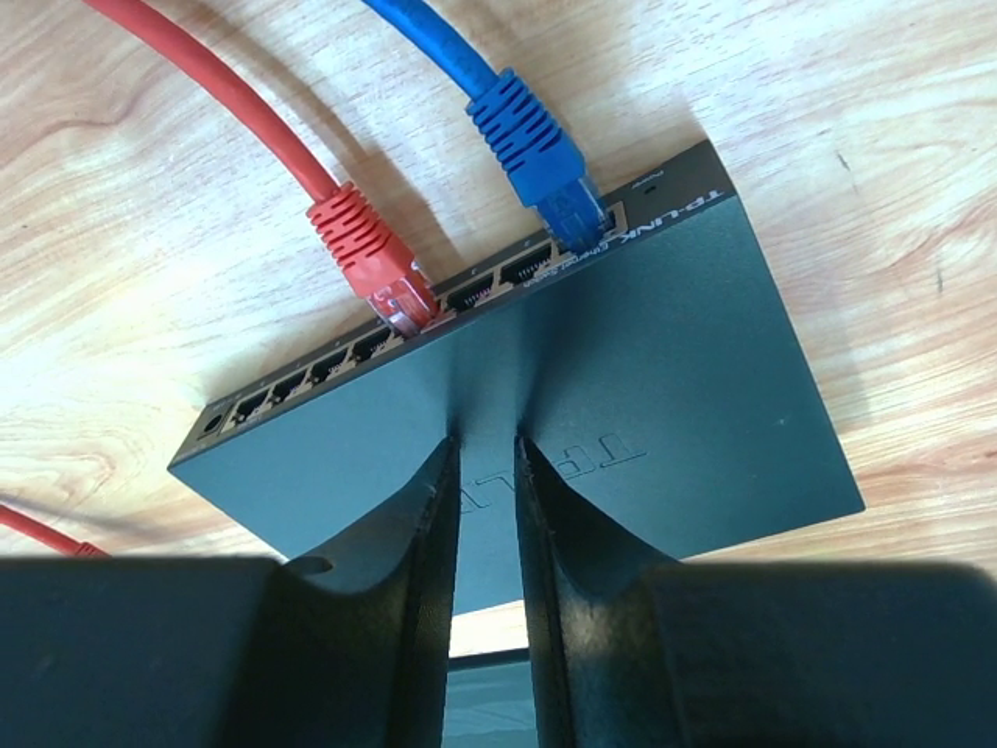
**Question:** Looking at the blue plug at pixel 546,156, how wide is it?
**Answer:** The real-world width of the blue plug at pixel 546,156 is close to 1.3 cm.

**Question:** Sanity check: how long is the blue plug at pixel 546,156 really?
**Answer:** The longest side of the blue plug at pixel 546,156 is approximately 3.4 cm.

**Question:** How far is the blue plug at pixel 546,156 from me, looking through this camera?
**Answer:** The blue plug at pixel 546,156 lies at roughly 10.8 cm from the camera.

**Question:** In this picture, how far from the camera is the red plug at pixel 376,257?
**Answer:** From the lens, the red plug at pixel 376,257 is about 12.4 cm away.

